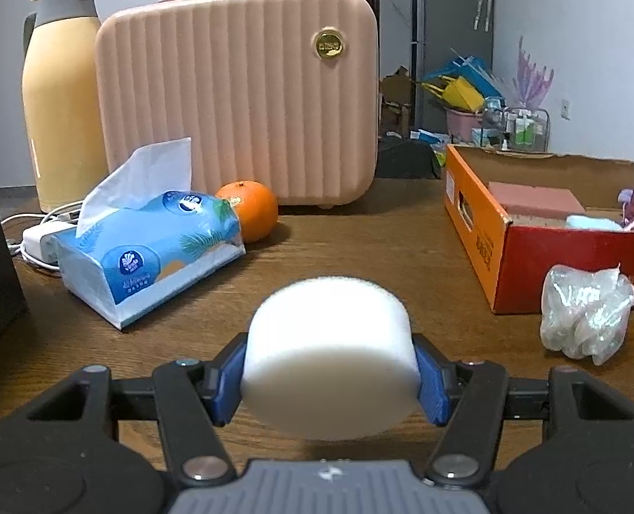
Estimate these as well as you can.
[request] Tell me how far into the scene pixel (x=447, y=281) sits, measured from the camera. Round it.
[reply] 13 inches.
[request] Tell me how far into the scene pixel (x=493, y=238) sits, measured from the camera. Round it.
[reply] 11 inches.
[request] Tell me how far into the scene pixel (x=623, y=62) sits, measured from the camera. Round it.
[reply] 43 inches.
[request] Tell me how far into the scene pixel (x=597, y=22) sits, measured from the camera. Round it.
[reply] 48 inches.
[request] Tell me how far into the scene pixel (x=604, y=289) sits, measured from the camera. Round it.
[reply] 8 inches.
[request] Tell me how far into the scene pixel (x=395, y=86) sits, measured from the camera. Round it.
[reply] 159 inches.
